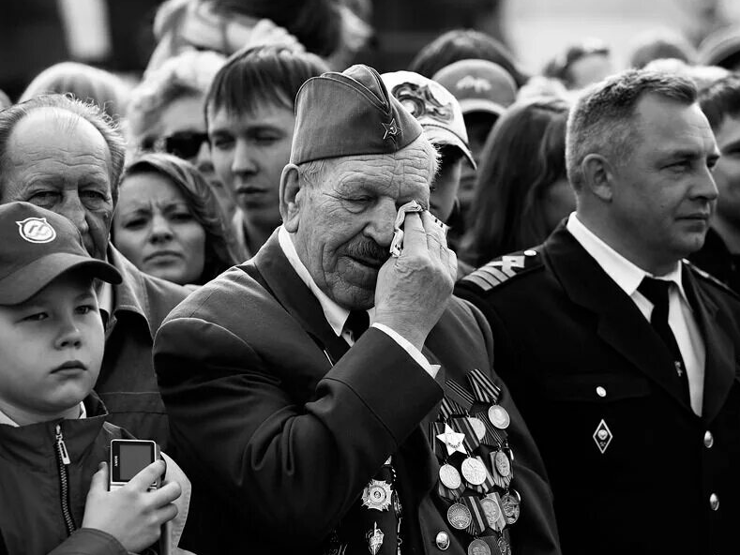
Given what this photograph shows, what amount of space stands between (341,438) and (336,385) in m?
0.20

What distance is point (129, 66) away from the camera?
25.5 meters

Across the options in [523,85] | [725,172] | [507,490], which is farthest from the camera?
[523,85]

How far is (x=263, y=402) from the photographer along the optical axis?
712 cm

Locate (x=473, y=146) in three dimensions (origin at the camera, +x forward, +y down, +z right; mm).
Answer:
(13134, -672, 530)

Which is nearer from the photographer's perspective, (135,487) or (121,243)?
(135,487)

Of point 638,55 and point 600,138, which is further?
point 638,55

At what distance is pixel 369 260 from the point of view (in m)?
7.57

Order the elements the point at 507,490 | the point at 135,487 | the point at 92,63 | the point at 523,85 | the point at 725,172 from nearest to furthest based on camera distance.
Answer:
1. the point at 135,487
2. the point at 507,490
3. the point at 725,172
4. the point at 523,85
5. the point at 92,63

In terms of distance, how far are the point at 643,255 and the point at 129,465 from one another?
3.67 meters

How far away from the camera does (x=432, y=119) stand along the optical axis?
393 inches

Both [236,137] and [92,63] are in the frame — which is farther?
[92,63]

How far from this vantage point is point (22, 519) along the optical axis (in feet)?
21.4

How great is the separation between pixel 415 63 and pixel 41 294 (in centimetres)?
896

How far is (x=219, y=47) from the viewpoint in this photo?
14.9 meters

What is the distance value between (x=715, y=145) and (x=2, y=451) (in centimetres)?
443

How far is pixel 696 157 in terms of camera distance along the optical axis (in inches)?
398

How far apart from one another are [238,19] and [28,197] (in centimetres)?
690

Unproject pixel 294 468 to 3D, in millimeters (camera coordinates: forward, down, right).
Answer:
(6832, 510, -203)

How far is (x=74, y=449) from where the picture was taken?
265 inches

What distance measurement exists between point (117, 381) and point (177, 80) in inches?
195

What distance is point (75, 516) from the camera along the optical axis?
21.9 ft

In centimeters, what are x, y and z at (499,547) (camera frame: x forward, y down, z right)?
(761, 80, 38)
